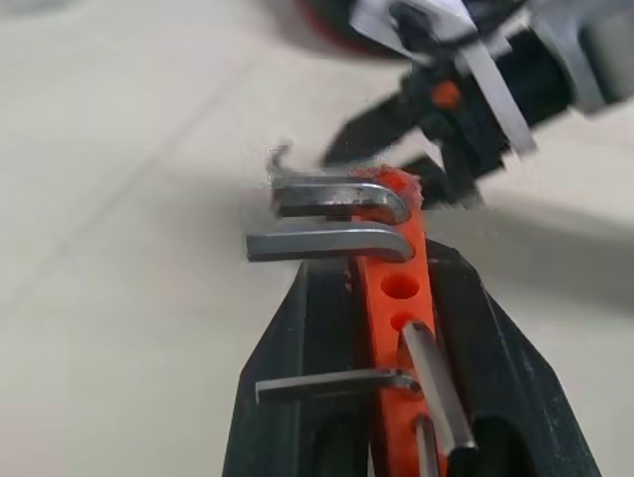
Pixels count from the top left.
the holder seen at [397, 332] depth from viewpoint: 6.7cm
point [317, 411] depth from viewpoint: 6.1cm
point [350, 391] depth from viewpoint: 6.2cm
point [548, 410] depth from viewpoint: 6.1cm
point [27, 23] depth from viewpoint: 46.6cm
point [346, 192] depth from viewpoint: 7.2cm
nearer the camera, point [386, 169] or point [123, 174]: point [386, 169]
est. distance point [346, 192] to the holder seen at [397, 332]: 2.0cm
